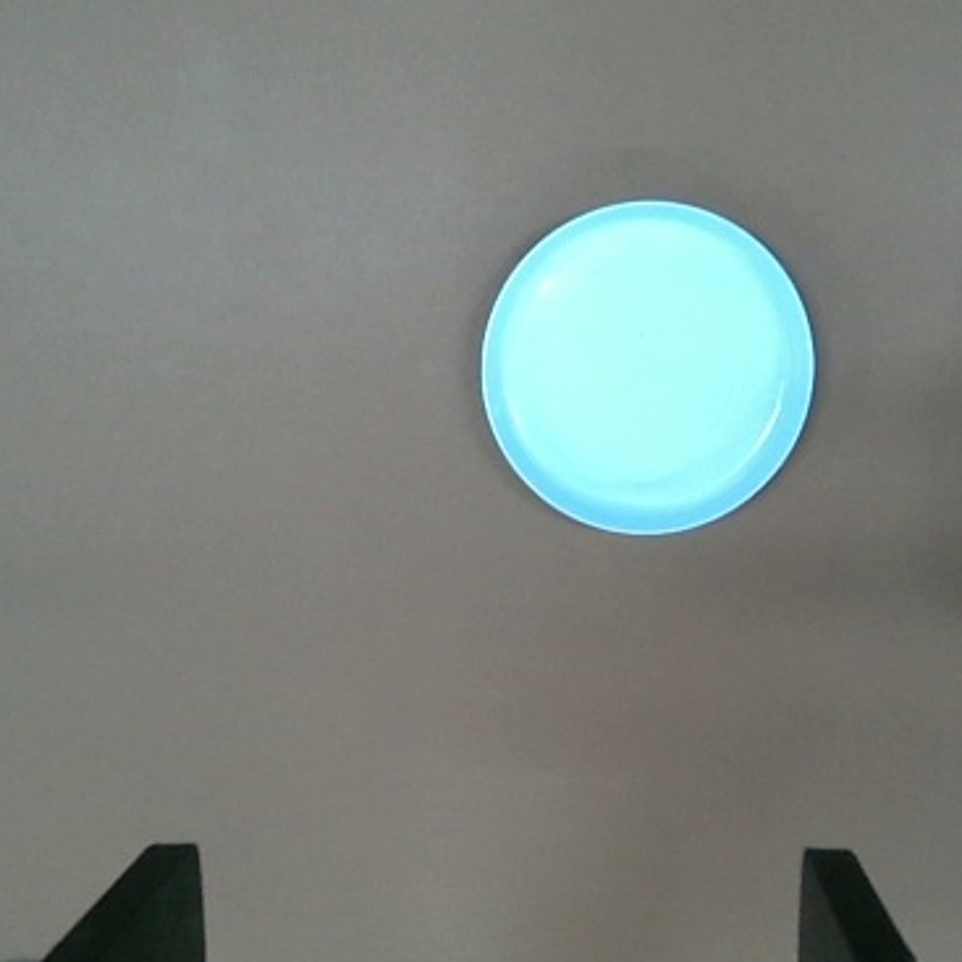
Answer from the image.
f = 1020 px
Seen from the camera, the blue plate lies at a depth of 58 centimeters.
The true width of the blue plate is 19 centimeters.
